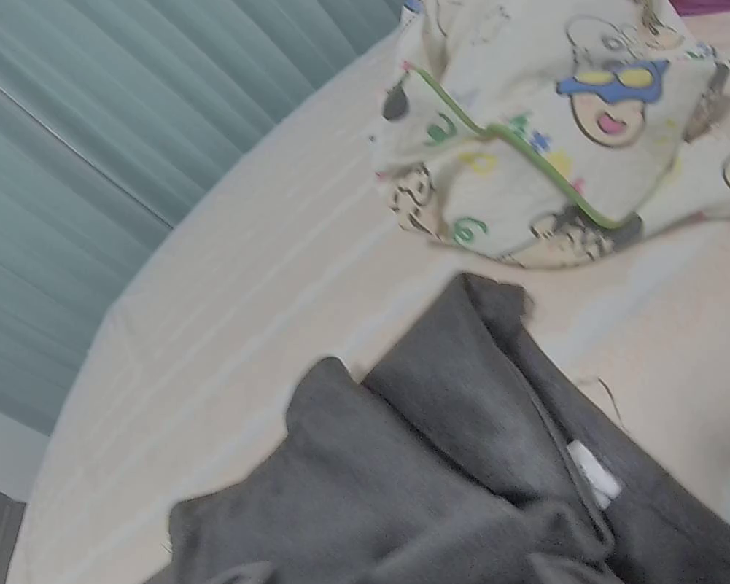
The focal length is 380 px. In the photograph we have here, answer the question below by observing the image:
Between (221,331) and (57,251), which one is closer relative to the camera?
(221,331)

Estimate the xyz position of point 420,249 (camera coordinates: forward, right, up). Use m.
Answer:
(0.212, 0.031, 0.024)

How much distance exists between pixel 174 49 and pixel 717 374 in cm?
164.3

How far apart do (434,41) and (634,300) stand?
180mm

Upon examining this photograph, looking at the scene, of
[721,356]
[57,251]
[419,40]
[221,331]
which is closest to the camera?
[721,356]

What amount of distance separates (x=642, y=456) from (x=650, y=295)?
0.060 m

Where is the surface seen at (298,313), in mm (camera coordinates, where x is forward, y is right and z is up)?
(255, -45, -14)

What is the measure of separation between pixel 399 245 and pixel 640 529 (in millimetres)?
188

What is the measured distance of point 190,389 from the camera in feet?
0.984

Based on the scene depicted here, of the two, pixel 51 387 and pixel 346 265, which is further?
pixel 51 387

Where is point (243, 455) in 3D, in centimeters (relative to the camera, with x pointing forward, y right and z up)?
(19.6, -7.1, -9.0)

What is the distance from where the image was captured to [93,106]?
1216 millimetres

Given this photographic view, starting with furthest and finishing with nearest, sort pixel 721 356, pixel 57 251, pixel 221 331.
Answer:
1. pixel 57 251
2. pixel 221 331
3. pixel 721 356

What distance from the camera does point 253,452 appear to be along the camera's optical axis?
192 mm

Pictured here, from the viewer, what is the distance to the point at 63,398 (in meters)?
1.821

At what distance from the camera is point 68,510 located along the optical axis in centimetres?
37.0

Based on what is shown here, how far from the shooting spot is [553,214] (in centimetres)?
13.8

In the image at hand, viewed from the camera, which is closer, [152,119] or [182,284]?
[182,284]

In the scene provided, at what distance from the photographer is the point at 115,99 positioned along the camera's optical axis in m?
1.230

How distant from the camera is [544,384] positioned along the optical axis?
0.113 meters

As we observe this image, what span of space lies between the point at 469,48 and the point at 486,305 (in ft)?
0.429

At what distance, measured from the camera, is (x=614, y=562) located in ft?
0.217

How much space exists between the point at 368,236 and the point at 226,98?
1.385m
